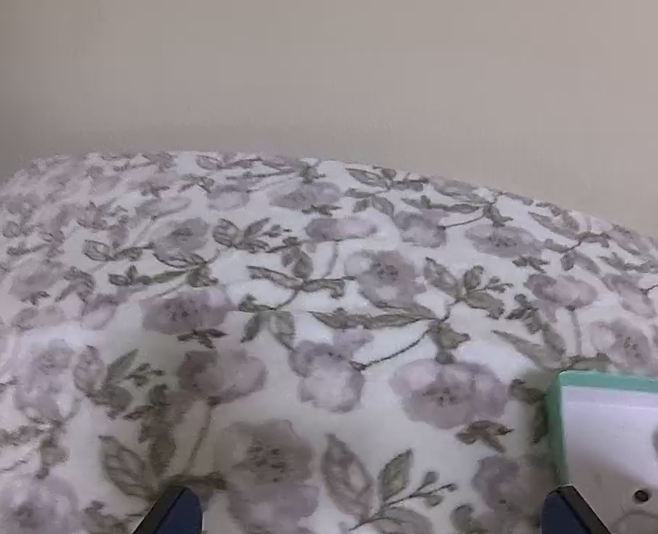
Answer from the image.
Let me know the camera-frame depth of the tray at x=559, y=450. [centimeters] Approx. 21.2 centimeters.
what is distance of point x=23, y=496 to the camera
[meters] Approx. 0.213 meters.
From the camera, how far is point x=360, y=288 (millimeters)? Approx. 349 millimeters.
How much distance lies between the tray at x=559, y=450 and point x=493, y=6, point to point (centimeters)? Approx. 42.8 centimeters.
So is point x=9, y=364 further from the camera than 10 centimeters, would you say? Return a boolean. True
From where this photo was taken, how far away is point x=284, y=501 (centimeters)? Approx. 21.7 centimeters.
